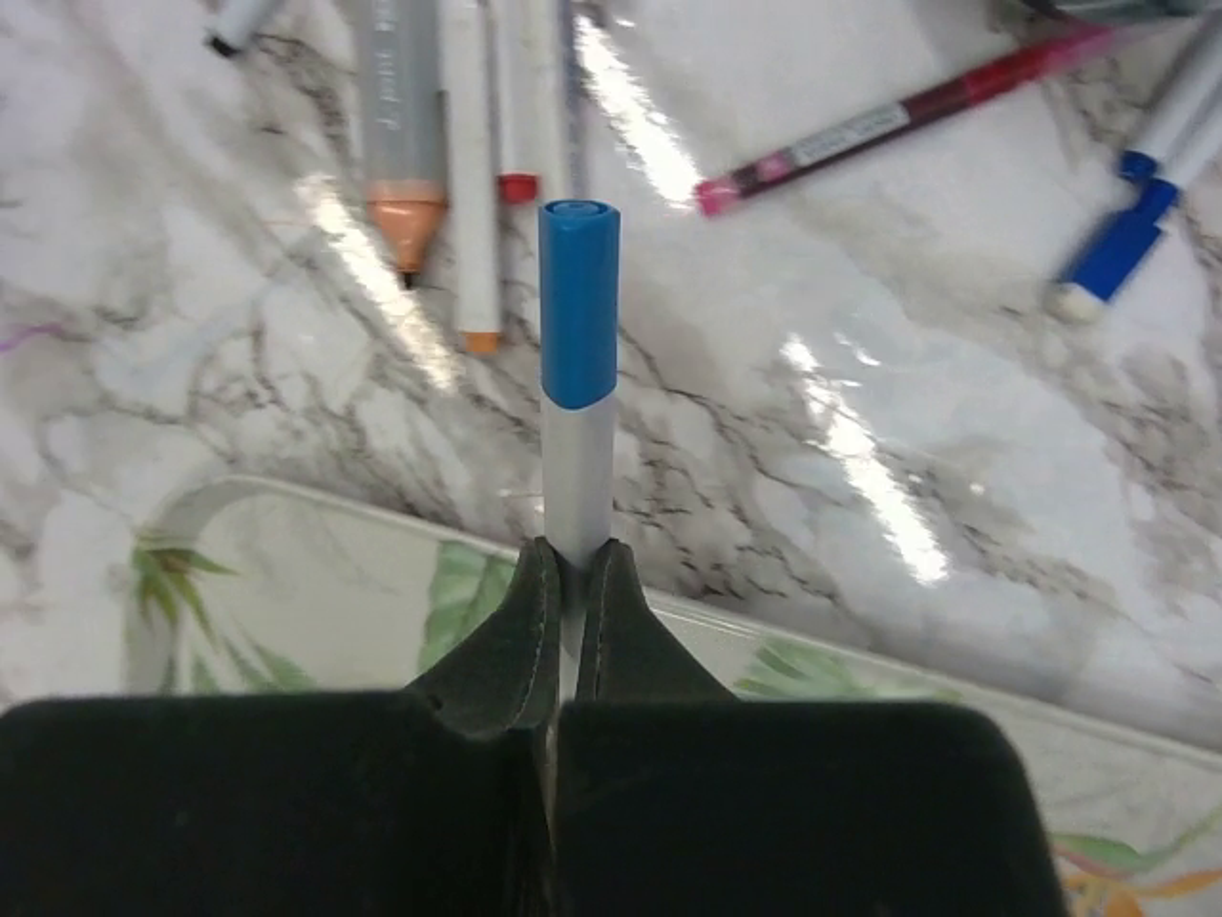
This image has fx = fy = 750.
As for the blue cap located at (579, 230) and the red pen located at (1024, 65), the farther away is the red pen.
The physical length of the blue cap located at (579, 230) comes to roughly 1.2 inches.
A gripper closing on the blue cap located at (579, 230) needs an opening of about 0.4 inches.
